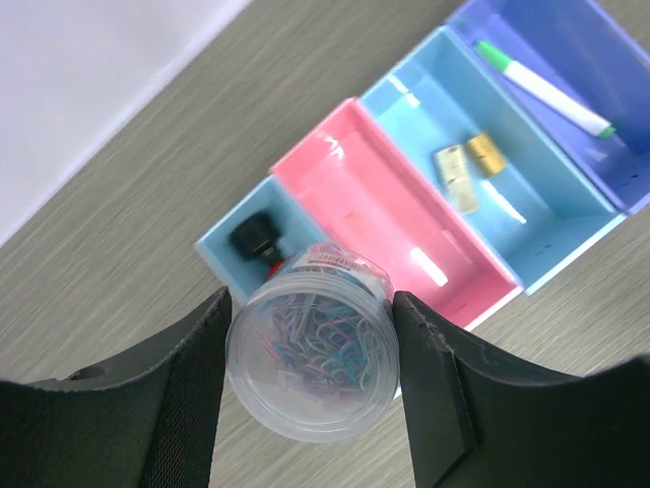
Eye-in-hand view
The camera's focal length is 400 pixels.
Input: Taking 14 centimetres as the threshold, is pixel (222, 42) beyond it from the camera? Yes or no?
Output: Yes
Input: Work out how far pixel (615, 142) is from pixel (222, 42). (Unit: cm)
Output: 33.3 centimetres
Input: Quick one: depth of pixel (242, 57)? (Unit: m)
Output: 0.347 metres
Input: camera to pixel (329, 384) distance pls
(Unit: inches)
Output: 5.6 inches
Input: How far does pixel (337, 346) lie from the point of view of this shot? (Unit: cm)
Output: 13.9 centimetres
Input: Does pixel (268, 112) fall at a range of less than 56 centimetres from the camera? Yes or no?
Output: Yes
